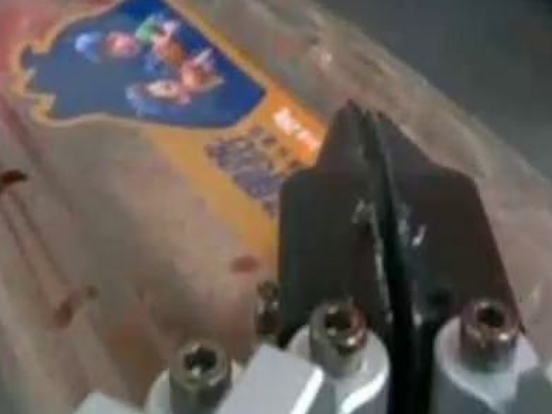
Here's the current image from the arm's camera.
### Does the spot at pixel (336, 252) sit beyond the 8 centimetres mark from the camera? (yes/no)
yes

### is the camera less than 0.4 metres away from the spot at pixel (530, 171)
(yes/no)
yes

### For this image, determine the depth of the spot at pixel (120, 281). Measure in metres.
0.170 metres

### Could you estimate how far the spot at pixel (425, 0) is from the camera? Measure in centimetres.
27.8 centimetres

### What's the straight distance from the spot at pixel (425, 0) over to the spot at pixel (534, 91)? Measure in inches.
2.3 inches

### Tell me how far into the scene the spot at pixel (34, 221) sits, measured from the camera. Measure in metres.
0.175 metres

